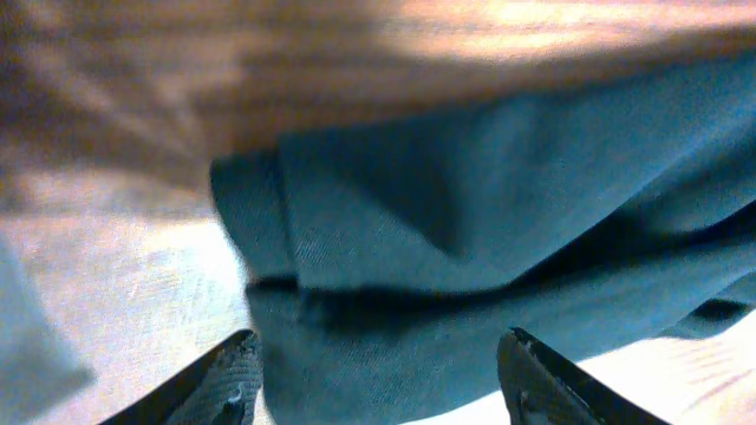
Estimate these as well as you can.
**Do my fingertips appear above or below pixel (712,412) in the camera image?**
above

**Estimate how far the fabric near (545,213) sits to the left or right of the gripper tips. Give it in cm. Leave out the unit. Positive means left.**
-6.3

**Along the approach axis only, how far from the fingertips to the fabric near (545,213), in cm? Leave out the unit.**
5.9

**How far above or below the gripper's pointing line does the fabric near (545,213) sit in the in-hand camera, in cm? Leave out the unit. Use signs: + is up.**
+0.9

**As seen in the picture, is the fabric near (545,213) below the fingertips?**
no

